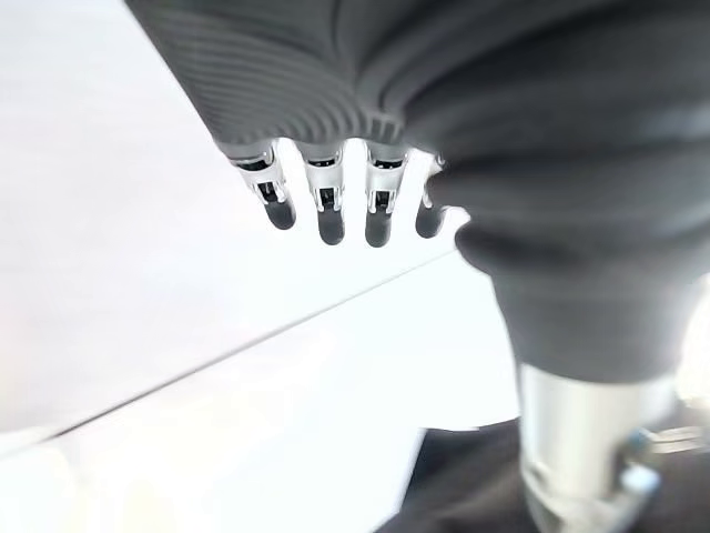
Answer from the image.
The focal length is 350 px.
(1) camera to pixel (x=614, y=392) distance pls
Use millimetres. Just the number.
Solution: 79
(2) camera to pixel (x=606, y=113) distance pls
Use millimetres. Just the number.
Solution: 48
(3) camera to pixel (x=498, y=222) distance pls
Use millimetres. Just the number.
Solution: 69
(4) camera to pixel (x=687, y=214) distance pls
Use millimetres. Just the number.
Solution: 54
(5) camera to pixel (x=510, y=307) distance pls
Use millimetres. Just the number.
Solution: 80
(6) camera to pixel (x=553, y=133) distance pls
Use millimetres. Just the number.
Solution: 52
